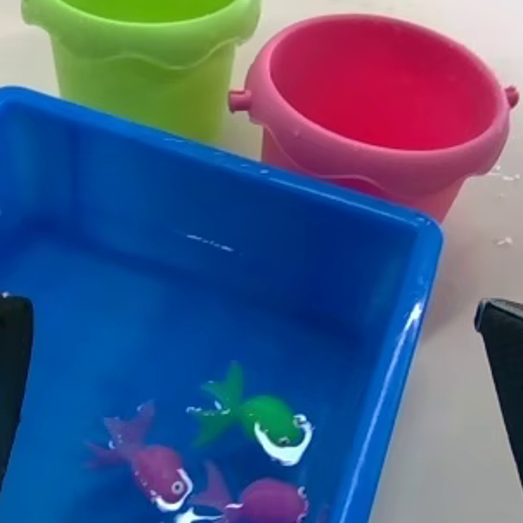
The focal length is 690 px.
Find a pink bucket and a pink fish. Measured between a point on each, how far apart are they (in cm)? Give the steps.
Pink bucket: at (374, 104), depth ~ 33.7 cm
Pink fish: at (160, 475), depth ~ 23.3 cm
Difference in the image plane ~ 18.0 cm
Depth difference = 33.7 - 23.3 = 10.4 cm
Distance = sqrt(difference in the image plane**2 + depth difference**2) = sqrt(18.0**2 + 10.4**2) = 20.8 cm
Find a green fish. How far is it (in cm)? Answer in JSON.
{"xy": [267, 414], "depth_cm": 25.3}
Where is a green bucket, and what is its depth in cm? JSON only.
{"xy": [148, 9], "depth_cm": 36.6}
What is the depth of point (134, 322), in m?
0.289
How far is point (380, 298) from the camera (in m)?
0.263
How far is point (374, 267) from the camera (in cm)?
25.8
